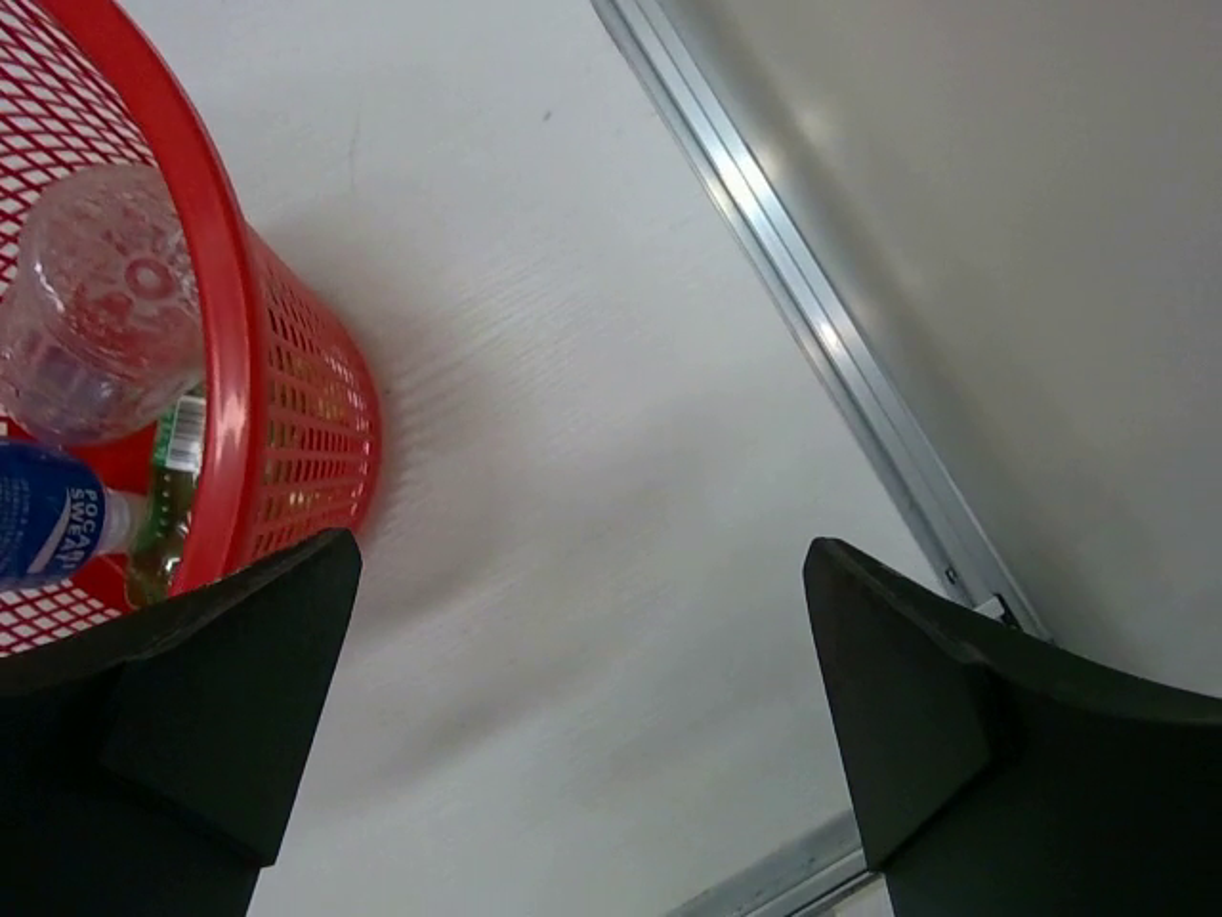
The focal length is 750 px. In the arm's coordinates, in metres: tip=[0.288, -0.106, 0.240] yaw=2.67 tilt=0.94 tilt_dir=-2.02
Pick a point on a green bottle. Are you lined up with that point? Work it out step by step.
Green bottle: at (159, 545)
Spot straight below the gripper: (612, 525)
Offset right in the picture: about -0.206 m
Offset up in the picture: about -0.010 m
Picture right, in the arm's axes = (cos(yaw), sin(yaw)) = (cos(2.67), sin(2.67)) = (-0.891, 0.454)
Picture up, in the arm's axes = (-sin(yaw), cos(yaw)) = (-0.454, -0.891)
Move = offset right * picture right + offset up * picture up = -0.206 * (-0.891, 0.454) + (-0.010) * (-0.454, -0.891) = (0.188, -0.085) m
New position = tip + move = (0.288, -0.106) + (0.188, -0.085) = (0.476, -0.191) m
Distance to move = sqrt(0.188^2 + (-0.085)^2) = 0.206 m
Lined up (within 0.02 m)? 0.206 >= 0.02, so no
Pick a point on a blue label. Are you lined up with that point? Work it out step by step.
Blue label: at (52, 501)
Spot straight below the gripper: (612, 525)
Offset right in the picture: about -0.215 m
Offset up in the picture: about 0.010 m
Picture right, in the arm's axes = (cos(yaw), sin(yaw)) = (cos(2.67), sin(2.67)) = (-0.891, 0.454)
Picture up, in the arm's axes = (-sin(yaw), cos(yaw)) = (-0.454, -0.891)
Move = offset right * picture right + offset up * picture up = -0.215 * (-0.891, 0.454) + 0.010 * (-0.454, -0.891) = (0.187, -0.107) m
New position = tip + move = (0.288, -0.106) + (0.187, -0.107) = (0.475, -0.213) m
Distance to move = sqrt(0.187^2 + (-0.107)^2) = 0.215 m
Lined up (within 0.02 m)? 0.215 >= 0.02, so no
